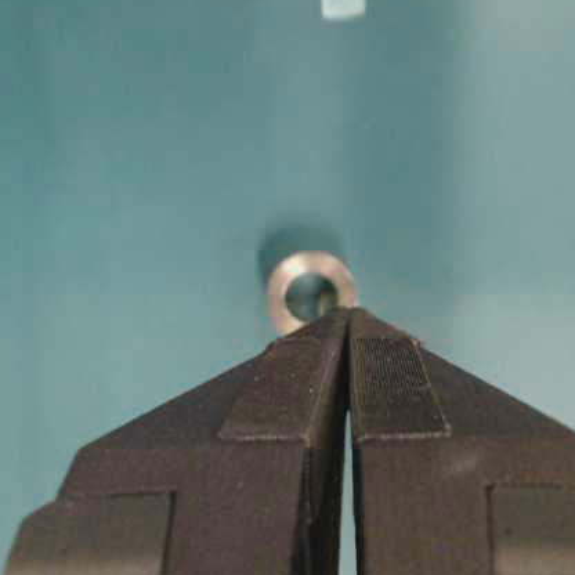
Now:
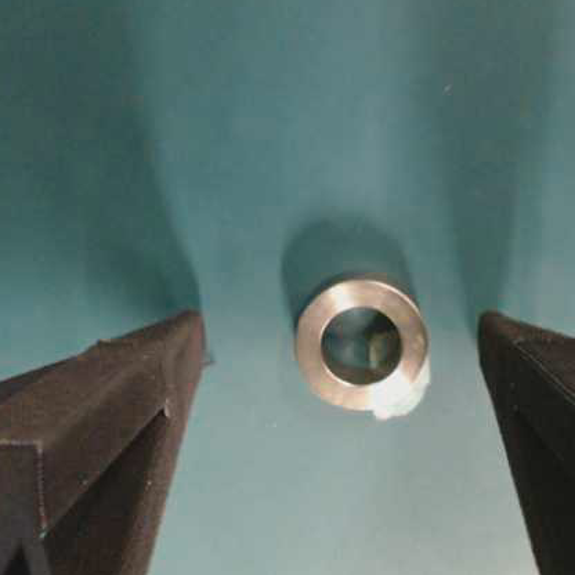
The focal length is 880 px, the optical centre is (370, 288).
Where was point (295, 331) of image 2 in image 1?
[265, 289]
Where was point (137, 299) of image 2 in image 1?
[158, 271]
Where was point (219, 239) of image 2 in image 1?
[214, 228]
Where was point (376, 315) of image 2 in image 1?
[323, 279]
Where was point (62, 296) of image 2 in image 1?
[106, 270]
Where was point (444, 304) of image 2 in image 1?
[368, 271]
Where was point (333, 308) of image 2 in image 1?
[292, 273]
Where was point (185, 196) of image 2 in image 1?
[191, 199]
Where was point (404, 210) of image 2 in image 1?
[339, 206]
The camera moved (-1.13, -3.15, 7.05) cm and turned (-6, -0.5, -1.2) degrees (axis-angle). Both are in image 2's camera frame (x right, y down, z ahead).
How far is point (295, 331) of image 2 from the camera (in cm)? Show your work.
In image 1: (265, 289)
Lens distortion: small
Corrected for the turn = (265, 289) rotated by (6, 0.5, 1.2) degrees = (273, 194)
Shift in y = 194 − 331 = -137 px
Pixels from centre = 194 − 288 = -94 px
Depth = (focal length × move down − pixels from centre × move ahead) ÷ shift = (880 × (-3.15) − (-94) × 7.05) ÷ (-137) = (-2772 − (-662.7)) ÷ (-137) = -2109.3 ÷ (-137) = 15.4 cm
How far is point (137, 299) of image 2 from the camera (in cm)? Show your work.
In image 1: (158, 271)
Lens distortion: small
Corrected for the turn = (158, 271) rotated by (6, 0.5, 1.2) degrees = (166, 174)
Shift in y = 174 − 299 = -125 px
Pixels from centre = 174 − 288 = -114 px
Depth = (focal length × move down − pixels from centre × move ahead) ÷ shift = (880 × (-3.15) − (-114) × 7.05) ÷ (-125) = (-2772 − (-803.7)) ÷ (-125) = -1968.3 ÷ (-125) = 15.7 cm
